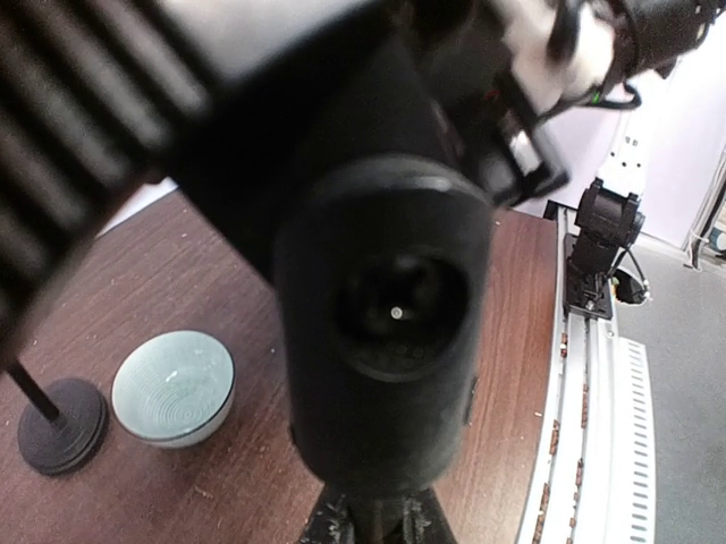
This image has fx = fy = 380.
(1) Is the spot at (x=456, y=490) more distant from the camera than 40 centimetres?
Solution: No.
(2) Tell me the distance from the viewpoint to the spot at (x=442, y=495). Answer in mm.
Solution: ~269 millimetres.
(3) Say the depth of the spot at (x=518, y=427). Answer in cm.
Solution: ~32 centimetres.
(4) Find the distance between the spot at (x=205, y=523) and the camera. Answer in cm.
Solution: ~24 centimetres.
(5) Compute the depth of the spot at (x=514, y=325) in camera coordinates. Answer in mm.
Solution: ~421 millimetres.
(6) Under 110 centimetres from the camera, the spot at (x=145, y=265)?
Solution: Yes.
